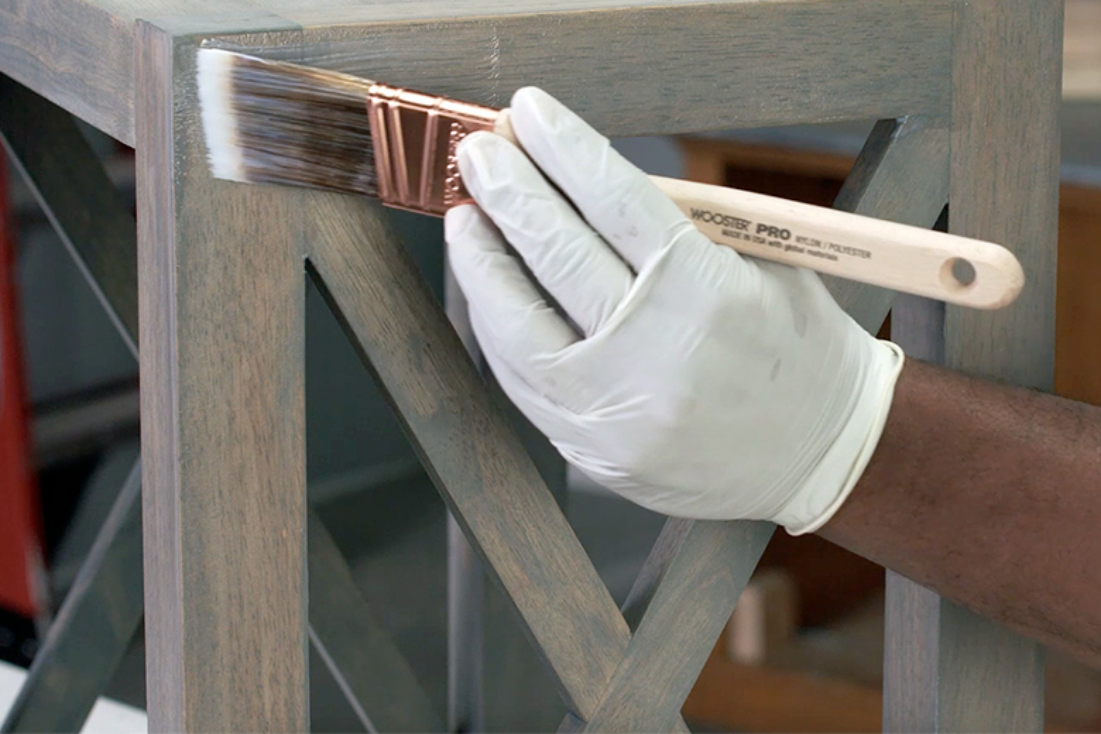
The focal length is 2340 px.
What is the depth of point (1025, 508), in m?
0.937
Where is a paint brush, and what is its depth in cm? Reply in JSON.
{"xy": [428, 174], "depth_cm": 83.0}
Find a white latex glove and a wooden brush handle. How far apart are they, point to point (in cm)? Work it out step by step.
White latex glove: at (659, 335), depth: about 83.4 cm
Wooden brush handle: at (846, 244), depth: about 82.4 cm
Offset in the image plane: about 7.3 cm
Depth offset = 83.4 - 82.4 = 1.0 cm
Total distance = sqrt(offset in the image plane^2 + depth offset^2) = sqrt(7.3^2 + 1.0^2) = 7.4 cm
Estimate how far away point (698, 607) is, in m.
0.919
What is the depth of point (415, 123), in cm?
82.1
